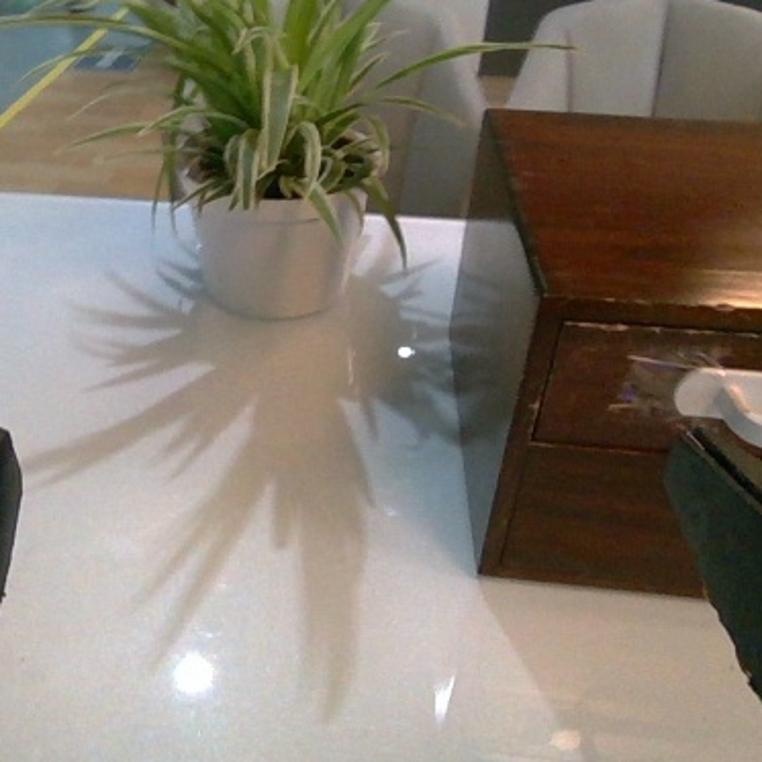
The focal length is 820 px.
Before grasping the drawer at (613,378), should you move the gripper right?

Yes.

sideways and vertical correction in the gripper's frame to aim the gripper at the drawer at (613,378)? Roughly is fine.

Right: 17 centimetres, down: 17 centimetres.

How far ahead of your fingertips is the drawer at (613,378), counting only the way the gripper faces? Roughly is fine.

25 centimetres.

